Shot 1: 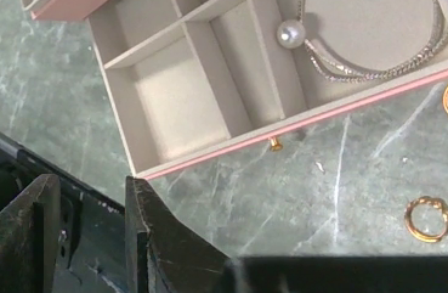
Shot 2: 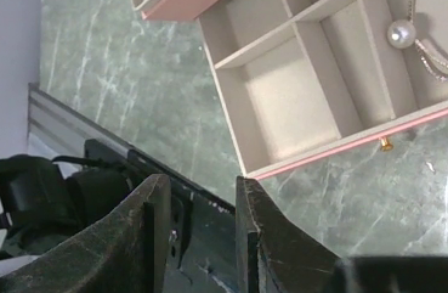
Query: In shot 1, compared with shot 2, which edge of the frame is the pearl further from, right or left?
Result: Right.
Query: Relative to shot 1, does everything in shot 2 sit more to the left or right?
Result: Right.
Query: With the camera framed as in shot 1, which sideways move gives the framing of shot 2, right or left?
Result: Left.
